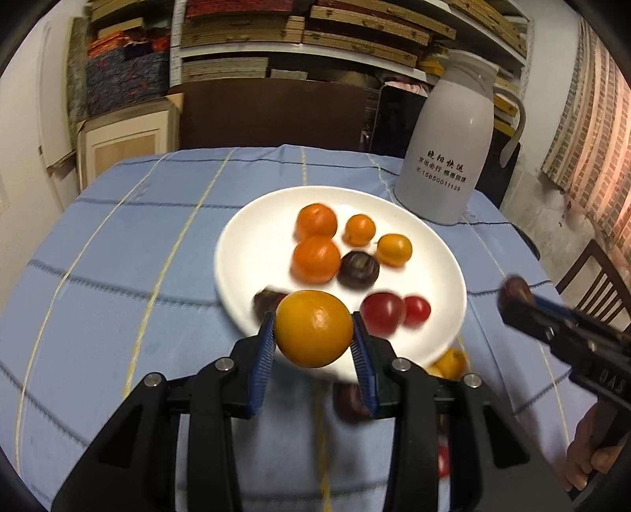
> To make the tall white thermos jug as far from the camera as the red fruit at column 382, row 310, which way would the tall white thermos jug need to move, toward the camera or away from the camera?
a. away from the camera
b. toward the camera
b
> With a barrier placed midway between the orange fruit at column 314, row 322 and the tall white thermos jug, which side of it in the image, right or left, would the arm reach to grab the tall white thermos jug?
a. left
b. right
b
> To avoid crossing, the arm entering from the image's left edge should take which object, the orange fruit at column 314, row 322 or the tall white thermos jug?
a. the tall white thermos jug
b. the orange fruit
b
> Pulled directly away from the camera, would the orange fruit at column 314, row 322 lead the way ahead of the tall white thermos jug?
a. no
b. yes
a
